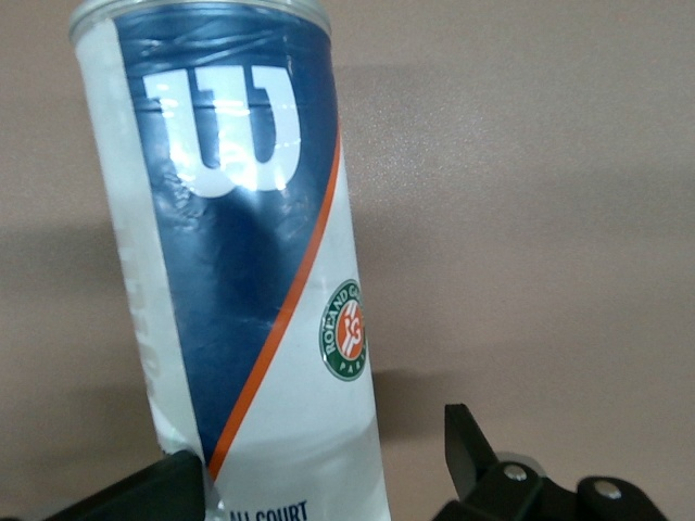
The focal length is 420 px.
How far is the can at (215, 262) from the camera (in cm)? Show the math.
Physical size ~ 6.5 cm
Endpoints: (124, 274), (354, 246)
Size in pixels = sqrt((354 - 124)**2 + (274 - 246)**2) = 232 px
Distance = focal length * physical size / size in pixels = 420 * 6.5 / 232 = 11.8 cm
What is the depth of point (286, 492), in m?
0.119
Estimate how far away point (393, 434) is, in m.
0.194
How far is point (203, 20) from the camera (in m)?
0.098
